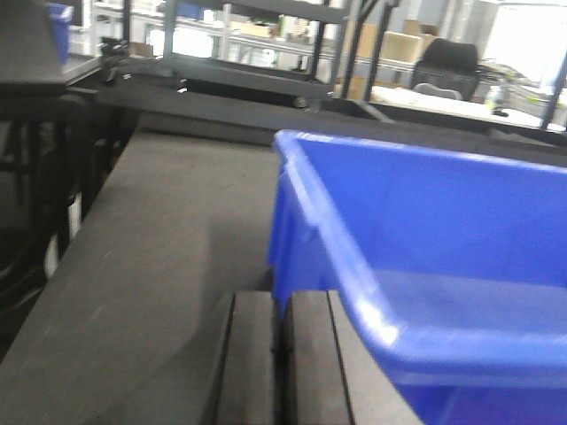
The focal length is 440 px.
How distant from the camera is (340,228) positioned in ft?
0.94

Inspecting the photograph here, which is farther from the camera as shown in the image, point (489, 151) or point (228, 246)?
point (489, 151)

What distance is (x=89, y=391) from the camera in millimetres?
340

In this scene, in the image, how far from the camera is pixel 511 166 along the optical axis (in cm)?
52.9

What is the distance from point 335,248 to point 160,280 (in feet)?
0.92

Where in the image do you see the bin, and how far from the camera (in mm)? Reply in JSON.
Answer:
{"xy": [443, 249], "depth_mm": 571}

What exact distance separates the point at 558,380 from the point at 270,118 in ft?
2.72

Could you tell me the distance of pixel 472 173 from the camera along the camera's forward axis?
1.744 ft

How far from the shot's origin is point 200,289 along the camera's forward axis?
18.87 inches

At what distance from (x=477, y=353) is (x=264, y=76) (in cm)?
162.1

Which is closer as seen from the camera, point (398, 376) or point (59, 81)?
point (398, 376)

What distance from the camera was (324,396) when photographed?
0.242 feet

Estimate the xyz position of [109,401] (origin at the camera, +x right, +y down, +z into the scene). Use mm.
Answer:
(-123, 157, 333)

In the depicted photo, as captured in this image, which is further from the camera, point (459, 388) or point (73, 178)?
point (73, 178)

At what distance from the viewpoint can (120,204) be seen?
25.37 inches

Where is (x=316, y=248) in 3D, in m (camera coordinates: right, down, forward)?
(0.029, 0.036, 0.289)

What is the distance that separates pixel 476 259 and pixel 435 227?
0.264 ft

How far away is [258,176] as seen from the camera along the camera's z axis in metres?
0.83
